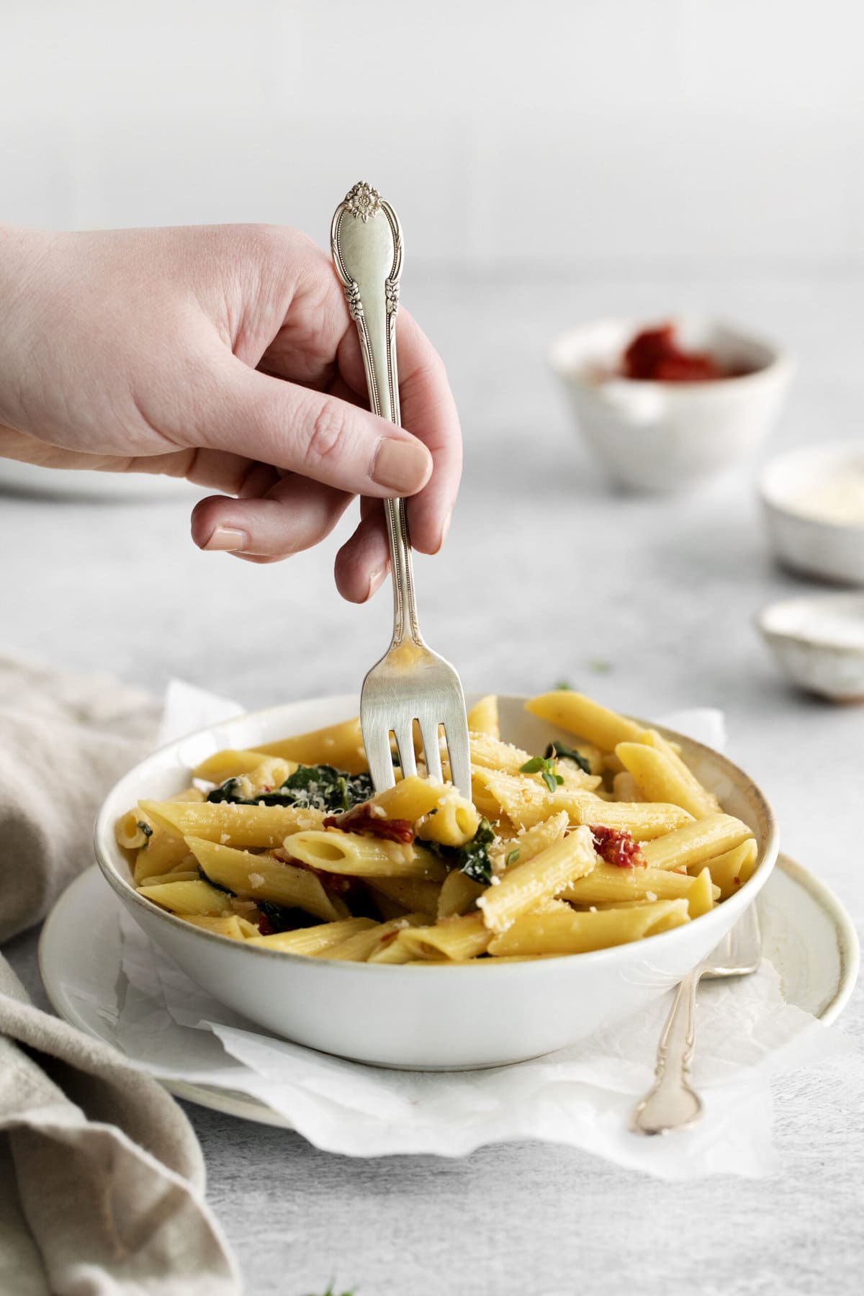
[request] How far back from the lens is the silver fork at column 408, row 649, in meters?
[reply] It's roughly 0.590 meters from the lens.
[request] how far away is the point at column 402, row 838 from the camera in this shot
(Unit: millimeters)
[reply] It's 538 millimeters away.
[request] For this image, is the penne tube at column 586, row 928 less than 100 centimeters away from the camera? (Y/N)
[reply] Y
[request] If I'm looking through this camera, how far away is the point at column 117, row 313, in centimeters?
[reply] 56.8 centimeters from the camera.
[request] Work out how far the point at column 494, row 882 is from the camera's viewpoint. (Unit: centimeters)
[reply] I'd estimate 52.7 centimeters.
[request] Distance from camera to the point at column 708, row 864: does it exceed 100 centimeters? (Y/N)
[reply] N
